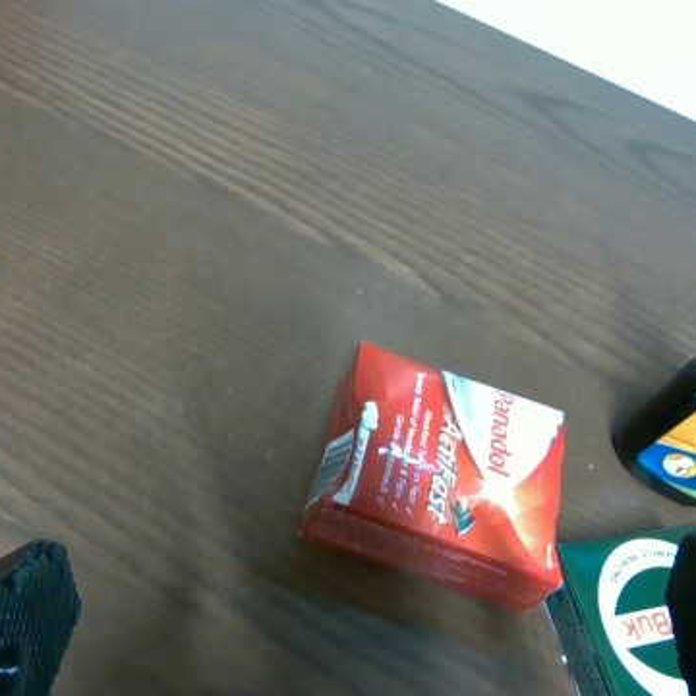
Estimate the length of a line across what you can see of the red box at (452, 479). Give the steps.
True size ~ 7.3 cm
Edges: (420, 573), (485, 385)
Size in pixels = sqrt((485 - 420)**2 + (573 - 385)**2) = 199 px
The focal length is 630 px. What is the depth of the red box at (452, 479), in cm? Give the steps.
Depth = focal length * true size / size in pixels = 630 * 7.3 / 199 = 23.1 cm
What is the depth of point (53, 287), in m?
0.255
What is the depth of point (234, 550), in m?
0.211
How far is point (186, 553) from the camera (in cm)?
20.6
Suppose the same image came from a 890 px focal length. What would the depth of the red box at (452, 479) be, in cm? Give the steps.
Depth = focal length * true size / size in pixels = 890 * 7.3 / 199 = 32.6 cm
